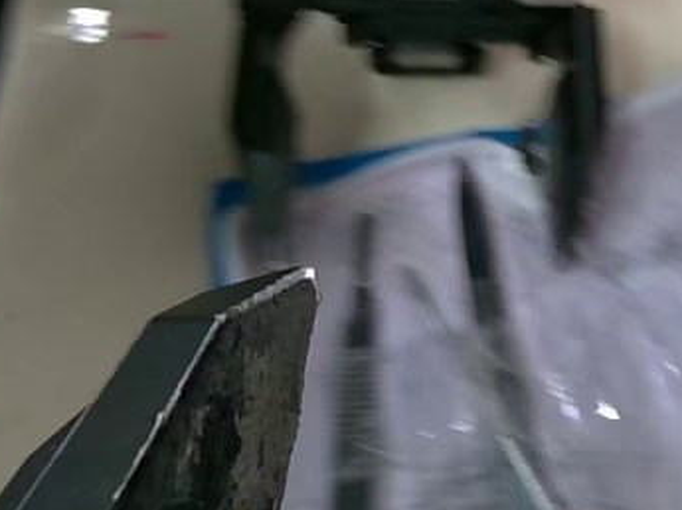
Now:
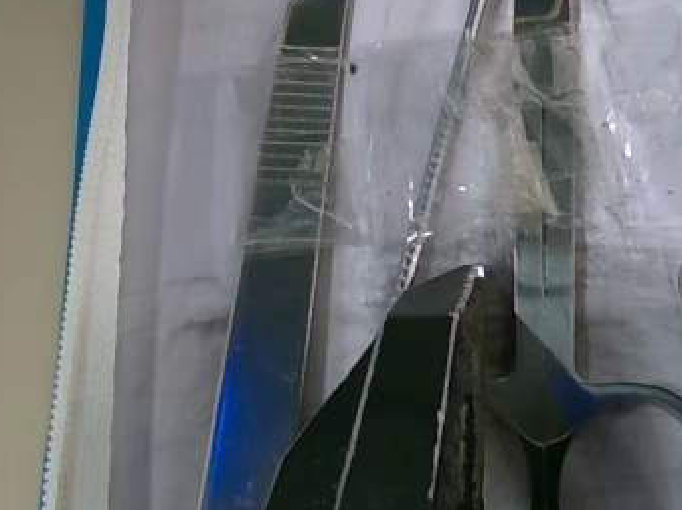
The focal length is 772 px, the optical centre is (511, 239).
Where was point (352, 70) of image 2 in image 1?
[388, 360]
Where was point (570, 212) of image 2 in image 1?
[528, 434]
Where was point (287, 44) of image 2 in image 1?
[343, 348]
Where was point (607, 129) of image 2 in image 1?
[544, 379]
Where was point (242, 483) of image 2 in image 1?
out of view
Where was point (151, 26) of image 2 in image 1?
hidden
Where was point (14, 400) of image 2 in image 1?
out of view
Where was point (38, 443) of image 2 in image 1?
out of view
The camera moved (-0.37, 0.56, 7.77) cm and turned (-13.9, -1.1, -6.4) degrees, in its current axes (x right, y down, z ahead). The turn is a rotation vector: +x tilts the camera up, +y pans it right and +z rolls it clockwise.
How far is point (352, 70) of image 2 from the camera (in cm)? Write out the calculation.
Match in image 1: (388, 360)
Lens distortion: small
Corrected for the turn = (388, 360) rotated by (13.9, 1.1, 6.4) degrees = (402, 158)
Shift in y = 158 - 70 = 88 px
Pixels from centre = 158 - 239 = -81 px
Depth = (focal length * move down - pixels from centre * move ahead) / shift = (772 * 0.56 - (-81) * 7.77) / 88 = (432.32 - (-629.37)) / 88 = 1061.69 / 88 = 12.1 cm
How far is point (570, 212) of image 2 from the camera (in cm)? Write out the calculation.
Match in image 1: (528, 434)
Lens distortion: small
Corrected for the turn = (528, 434) rotated by (13.9, 1.1, 6.4) degrees = (531, 245)
Shift in x = 531 - 570 = -39 px
Pixels from centre = 531 - 511 = 20 px
Depth = (focal length * move right - pixels from centre * move ahead) / shift = (772 * (-0.37) - 20 * 7.77) / (-39) = (-285.64 - 155.4) / (-39) = -441.04 / (-39) = 11.3 cm
